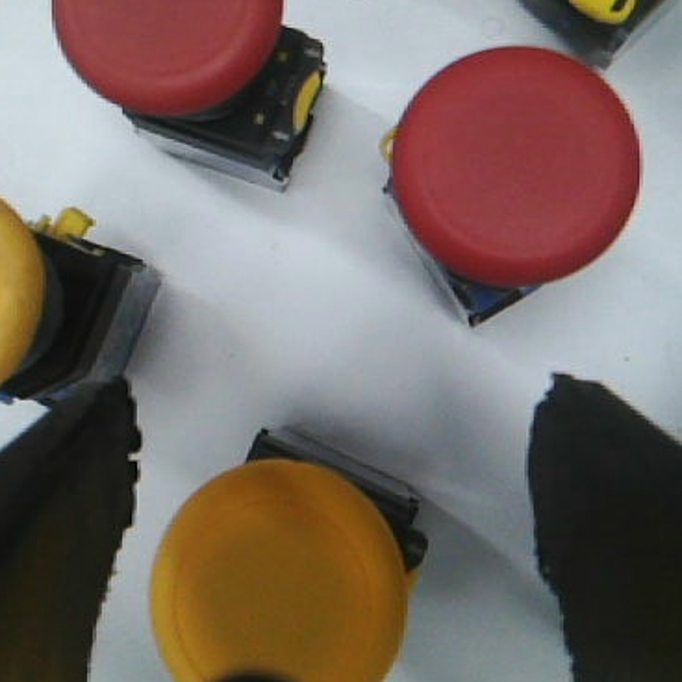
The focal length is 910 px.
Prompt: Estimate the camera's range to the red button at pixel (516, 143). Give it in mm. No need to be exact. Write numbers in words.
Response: one hundred forty millimetres

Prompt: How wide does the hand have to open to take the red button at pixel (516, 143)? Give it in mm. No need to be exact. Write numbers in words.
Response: thirty-seven millimetres

